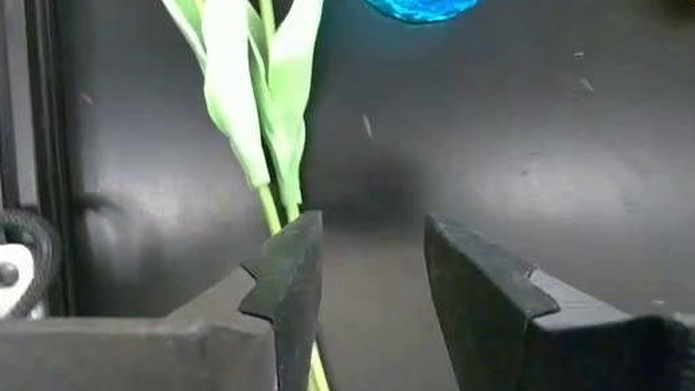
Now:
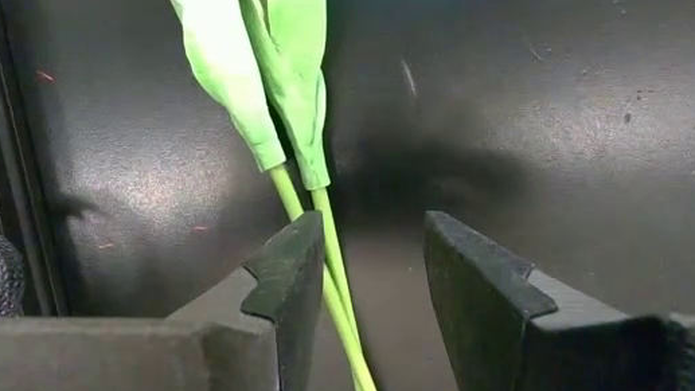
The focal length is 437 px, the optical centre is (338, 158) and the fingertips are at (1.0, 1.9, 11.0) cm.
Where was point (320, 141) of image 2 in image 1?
[297, 169]
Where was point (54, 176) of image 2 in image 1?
[81, 178]
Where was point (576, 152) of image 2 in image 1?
[487, 194]
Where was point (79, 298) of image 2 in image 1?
[88, 279]
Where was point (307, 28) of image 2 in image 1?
[296, 85]
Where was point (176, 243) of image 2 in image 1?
[174, 239]
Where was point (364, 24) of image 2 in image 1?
[338, 86]
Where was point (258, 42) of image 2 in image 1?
[259, 92]
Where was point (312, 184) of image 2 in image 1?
[288, 201]
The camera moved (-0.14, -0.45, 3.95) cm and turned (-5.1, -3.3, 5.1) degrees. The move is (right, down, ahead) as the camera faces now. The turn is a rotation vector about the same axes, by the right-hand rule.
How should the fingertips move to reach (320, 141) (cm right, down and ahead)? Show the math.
Match in image 1: (297, 169)
Lens distortion: small
Corrected for the turn = (297, 169) rotated by (5.1, 3.3, -5.1) degrees = (322, 133)
Shift in y = 133 - 141 = -8 px, too small to triangulate
Depth by eye ≈ 11.9 cm
Right of the camera = (x - centre x) × depth / focal length = (320 - 338) × 11.9 / 437 = -0.5 cm
Down from the camera = (y - centre y) × depth / focal length = (141 - 158) × 11.9 / 437 = -0.5 cm
Offset = (right, down, depth) - fingertips = (-0.5, -0.5, 11.9) - (1.0, 1.9, 11.0) = (-1.5, -2.4, 0.9) cm
Between the fingers? no
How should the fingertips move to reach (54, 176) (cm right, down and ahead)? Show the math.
Match in image 1: (81, 178)
Lens distortion: small
Corrected for the turn = (81, 178) rotated by (5.1, 3.3, -5.1) degrees = (115, 160)
Shift in x = 115 - 54 = 61 px
Pixels from centre = 115 - 338 = -223 px
Depth = (focal length × move right - pixels from centre × move ahead) / shift = (437 × (-0.14) - (-223) × 3.95) / 61 = (-61.18 - (-880.85)) / 61 = 819.67 / 61 = 13.4 cm
Right of the camera = (x - centre x) × depth / focal length = (54 - 338) × 13.4 / 437 = -8.7 cm
Down from the camera = (y - centre y) × depth / focal length = (176 - 158) × 13.4 / 437 = 0.6 cm
Offset = (right, down, depth) - fingertips = (-8.7, 0.6, 13.4) - (1.0, 1.9, 11.0) = (-9.7, -1.3, 2.4) cm
Between the fingers? no
